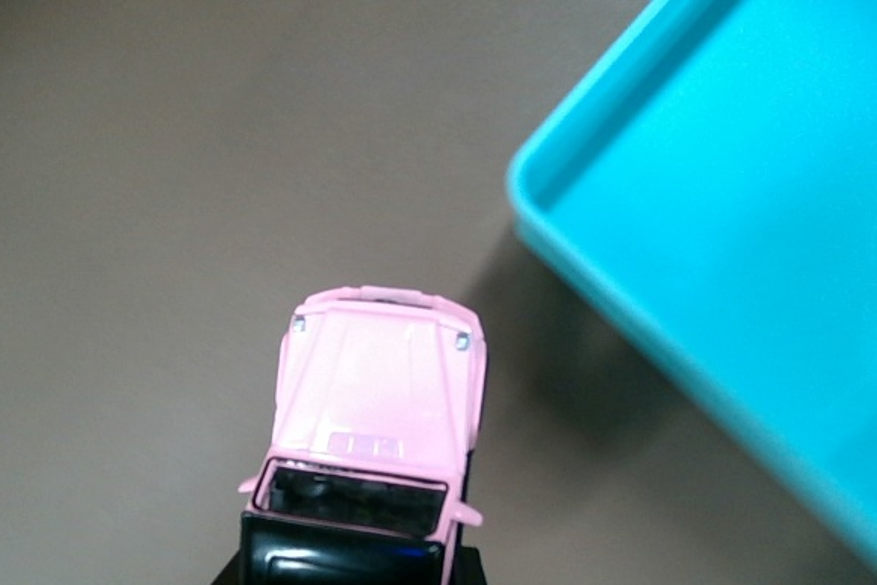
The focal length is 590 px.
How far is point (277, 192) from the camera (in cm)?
29.6
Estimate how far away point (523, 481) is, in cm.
31.2
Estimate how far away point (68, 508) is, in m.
0.326
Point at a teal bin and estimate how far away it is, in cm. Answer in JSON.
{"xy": [697, 188], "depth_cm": 28.7}
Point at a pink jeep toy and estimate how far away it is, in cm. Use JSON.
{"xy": [354, 514], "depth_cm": 12.2}
